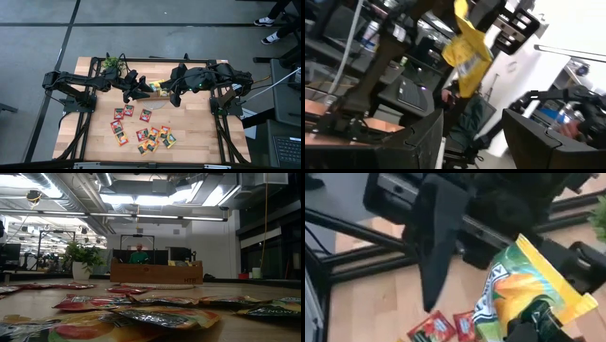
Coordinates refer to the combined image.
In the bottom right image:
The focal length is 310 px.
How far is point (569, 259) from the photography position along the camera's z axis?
20.4cm

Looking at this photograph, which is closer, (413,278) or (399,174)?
(399,174)

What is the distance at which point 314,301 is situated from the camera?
668 mm

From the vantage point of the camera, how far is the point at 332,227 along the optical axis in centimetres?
63.0

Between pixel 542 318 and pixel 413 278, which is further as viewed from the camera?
pixel 413 278

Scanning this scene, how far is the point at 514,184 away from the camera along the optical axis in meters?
0.215

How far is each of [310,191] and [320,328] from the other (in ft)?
6.759

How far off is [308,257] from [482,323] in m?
0.622

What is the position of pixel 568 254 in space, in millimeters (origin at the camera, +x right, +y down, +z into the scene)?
(76, -2, 204)

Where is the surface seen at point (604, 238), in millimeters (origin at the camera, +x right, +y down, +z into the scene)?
(272, -37, 543)

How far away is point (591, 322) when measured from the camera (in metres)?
0.549

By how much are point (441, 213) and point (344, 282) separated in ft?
1.965

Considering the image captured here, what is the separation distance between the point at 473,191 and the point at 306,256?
1.845 feet

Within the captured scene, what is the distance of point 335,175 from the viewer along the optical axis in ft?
8.371

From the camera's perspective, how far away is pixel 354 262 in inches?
29.71

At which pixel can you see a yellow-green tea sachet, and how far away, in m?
(523, 290), 0.115 m

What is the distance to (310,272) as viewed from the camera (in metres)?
0.691

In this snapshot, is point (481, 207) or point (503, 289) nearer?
point (503, 289)
